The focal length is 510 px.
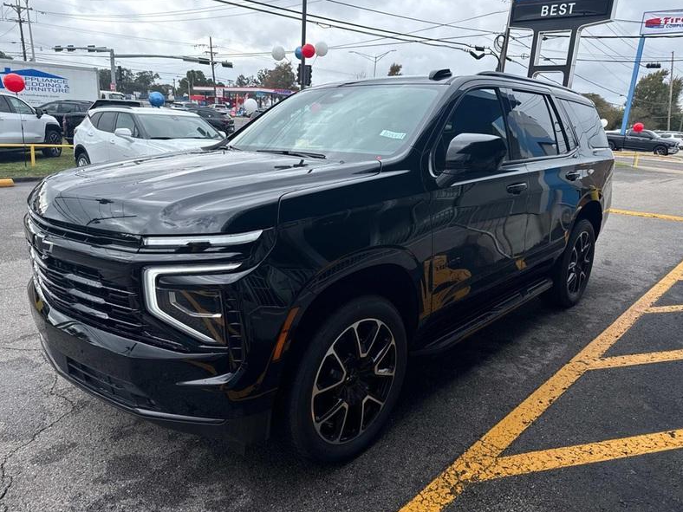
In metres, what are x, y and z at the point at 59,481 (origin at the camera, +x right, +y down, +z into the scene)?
(-1.30, 1.04, 2.34)

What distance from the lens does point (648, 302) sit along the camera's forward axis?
5217mm

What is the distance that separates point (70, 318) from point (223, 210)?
2.91 feet

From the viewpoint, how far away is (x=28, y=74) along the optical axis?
2539cm

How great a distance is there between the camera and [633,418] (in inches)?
120

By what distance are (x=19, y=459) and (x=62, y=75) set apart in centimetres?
2886

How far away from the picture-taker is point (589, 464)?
8.55 ft

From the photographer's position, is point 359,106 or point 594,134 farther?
point 594,134

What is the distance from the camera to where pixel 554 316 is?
15.5 feet

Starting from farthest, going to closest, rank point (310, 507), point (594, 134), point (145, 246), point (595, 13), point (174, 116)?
point (595, 13) > point (174, 116) > point (594, 134) > point (310, 507) > point (145, 246)

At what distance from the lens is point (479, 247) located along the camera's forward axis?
311 cm

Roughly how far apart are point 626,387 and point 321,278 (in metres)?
2.50

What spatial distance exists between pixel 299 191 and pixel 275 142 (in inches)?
52.7

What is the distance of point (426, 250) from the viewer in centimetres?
268

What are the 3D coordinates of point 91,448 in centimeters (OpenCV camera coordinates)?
(-127, 98, 258)

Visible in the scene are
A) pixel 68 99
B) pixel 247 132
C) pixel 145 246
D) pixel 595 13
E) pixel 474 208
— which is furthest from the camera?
pixel 68 99

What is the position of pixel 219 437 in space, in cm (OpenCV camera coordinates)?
(-49, 73, 205)

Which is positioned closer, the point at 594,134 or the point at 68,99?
the point at 594,134

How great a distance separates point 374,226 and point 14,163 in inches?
607

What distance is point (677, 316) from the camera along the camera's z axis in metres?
4.83

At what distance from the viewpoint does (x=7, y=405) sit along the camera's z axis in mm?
2915

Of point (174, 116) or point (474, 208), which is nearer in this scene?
point (474, 208)

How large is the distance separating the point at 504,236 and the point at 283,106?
6.09ft
